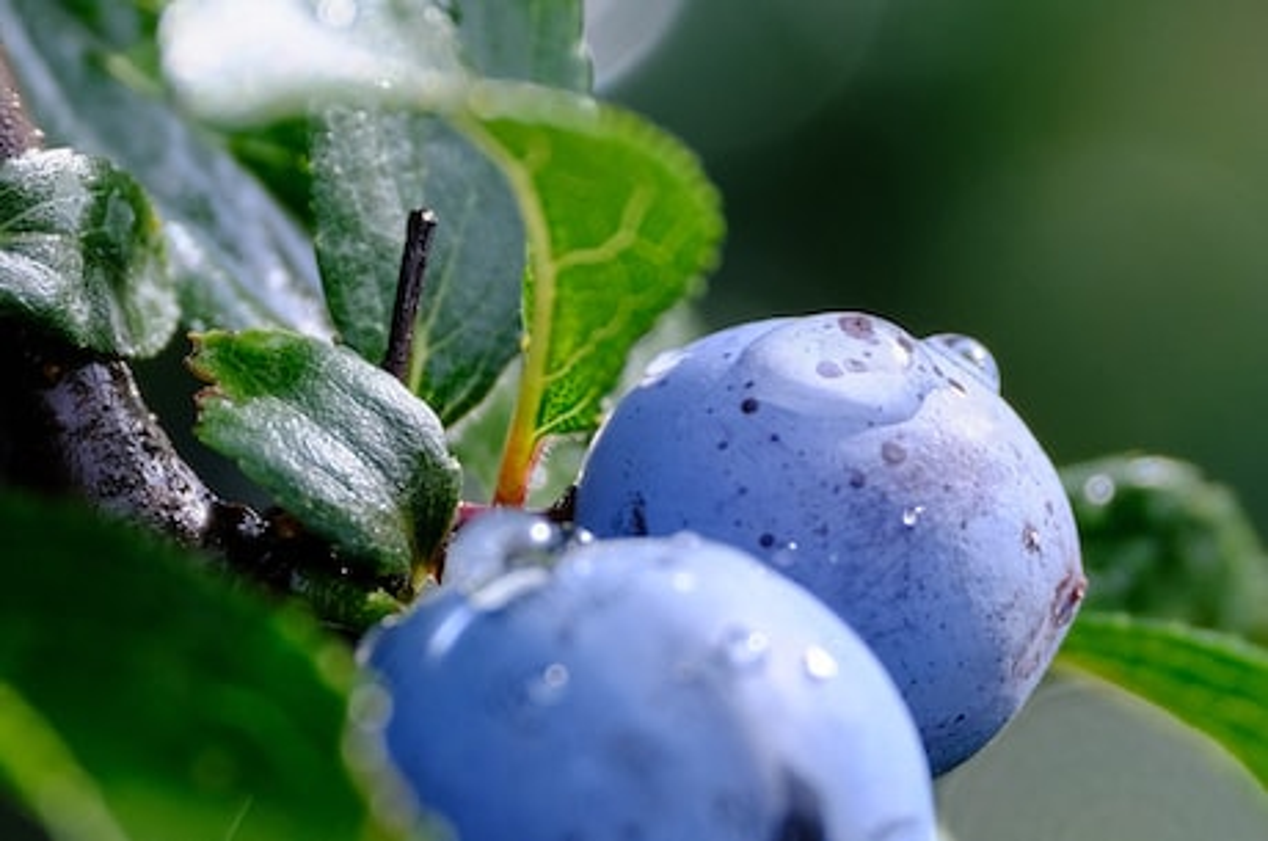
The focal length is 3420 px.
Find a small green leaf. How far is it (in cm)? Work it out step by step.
Location: (588, 246)
Edge pixels: (522, 500), (599, 108)
Apparent size = sqrt((599 - 522)^2 + (500 - 108)^2) = 399 px
Actual size ≈ 1.0 cm
Depth = focal length * actual size / apparent size = 3420 * 1.0 / 399 = 8.6 cm
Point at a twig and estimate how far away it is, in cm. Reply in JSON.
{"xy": [409, 293], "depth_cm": 8.9}
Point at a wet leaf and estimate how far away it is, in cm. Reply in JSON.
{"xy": [332, 442], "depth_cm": 8.5}
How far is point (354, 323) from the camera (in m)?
0.094
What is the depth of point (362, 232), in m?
0.095
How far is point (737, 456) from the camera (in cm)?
8.2
